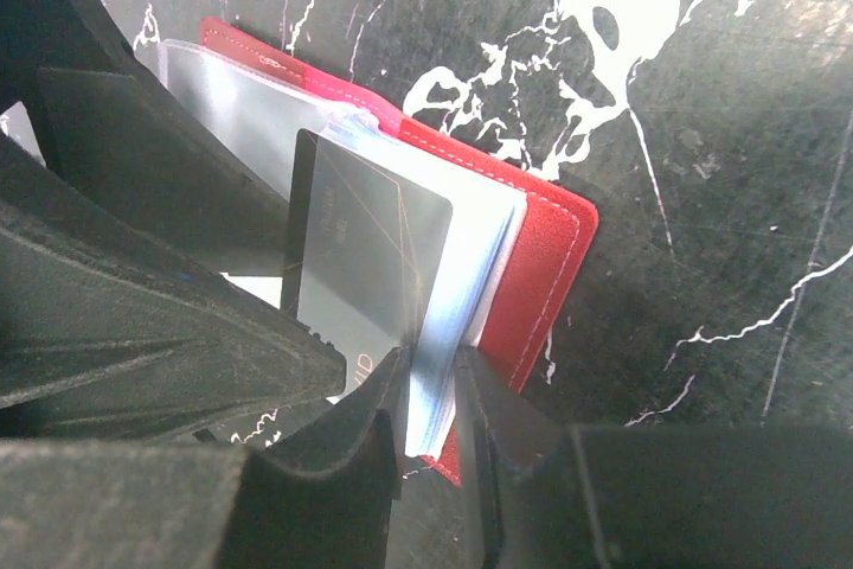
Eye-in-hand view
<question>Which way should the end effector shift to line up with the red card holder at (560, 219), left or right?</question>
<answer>Right.</answer>
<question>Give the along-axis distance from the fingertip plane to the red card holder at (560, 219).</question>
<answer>0.013 meters.</answer>
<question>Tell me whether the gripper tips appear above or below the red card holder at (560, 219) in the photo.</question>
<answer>Below.</answer>
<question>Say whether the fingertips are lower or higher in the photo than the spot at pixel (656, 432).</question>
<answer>Higher.</answer>
